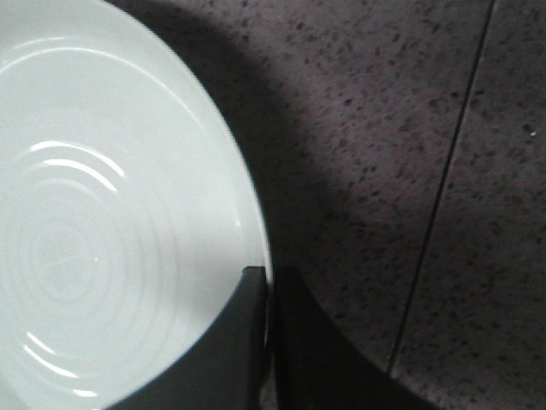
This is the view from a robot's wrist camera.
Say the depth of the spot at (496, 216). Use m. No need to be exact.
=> 0.14 m
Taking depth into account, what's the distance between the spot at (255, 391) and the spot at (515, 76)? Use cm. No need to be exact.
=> 12 cm
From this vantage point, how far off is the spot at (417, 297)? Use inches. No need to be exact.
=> 6 in
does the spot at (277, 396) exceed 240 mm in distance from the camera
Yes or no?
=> no
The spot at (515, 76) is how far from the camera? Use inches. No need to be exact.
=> 5 in
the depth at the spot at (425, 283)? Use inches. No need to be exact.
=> 6 in
